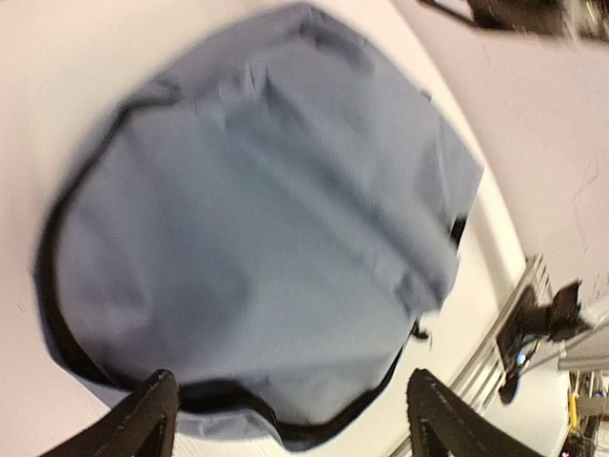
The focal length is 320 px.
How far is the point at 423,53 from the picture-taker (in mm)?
596

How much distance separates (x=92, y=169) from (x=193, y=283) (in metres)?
0.105

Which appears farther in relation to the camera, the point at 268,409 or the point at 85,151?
the point at 85,151

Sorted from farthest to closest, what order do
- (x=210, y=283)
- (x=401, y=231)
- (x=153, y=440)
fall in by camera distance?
(x=401, y=231) > (x=210, y=283) > (x=153, y=440)

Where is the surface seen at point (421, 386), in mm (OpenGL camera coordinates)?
(38, -49, -84)

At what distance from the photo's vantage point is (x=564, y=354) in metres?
0.584

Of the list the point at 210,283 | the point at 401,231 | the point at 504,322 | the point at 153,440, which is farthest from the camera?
the point at 504,322

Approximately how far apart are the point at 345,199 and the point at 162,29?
0.295 meters

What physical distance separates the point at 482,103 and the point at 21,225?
0.773 m

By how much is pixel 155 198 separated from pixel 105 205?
0.114 feet

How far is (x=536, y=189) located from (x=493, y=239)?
169 mm

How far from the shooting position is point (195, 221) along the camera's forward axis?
0.665 ft

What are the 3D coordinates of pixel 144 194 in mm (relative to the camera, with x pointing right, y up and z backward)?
(-98, 18, -194)

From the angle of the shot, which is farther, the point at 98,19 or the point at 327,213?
the point at 98,19

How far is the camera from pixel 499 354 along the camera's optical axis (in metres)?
0.441

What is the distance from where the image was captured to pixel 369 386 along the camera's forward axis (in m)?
0.233

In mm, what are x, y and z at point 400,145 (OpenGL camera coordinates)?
(88, 65, -259)

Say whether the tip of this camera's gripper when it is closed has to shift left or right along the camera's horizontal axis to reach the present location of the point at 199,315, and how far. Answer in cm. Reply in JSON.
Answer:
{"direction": "left", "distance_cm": 6.0}

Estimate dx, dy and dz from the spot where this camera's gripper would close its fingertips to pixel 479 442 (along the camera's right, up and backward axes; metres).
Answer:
(0.040, 0.004, 0.042)

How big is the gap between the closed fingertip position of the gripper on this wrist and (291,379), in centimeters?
12.8

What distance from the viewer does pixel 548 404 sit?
52.1 cm

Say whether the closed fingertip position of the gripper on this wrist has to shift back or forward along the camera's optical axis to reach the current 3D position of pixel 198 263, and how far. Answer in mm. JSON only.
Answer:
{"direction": "forward", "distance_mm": 103}

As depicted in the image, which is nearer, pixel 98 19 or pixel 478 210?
pixel 98 19

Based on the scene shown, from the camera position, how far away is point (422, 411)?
80 mm

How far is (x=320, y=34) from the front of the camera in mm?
275

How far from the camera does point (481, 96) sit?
57.7 centimetres

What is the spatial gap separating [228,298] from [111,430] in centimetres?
14.1
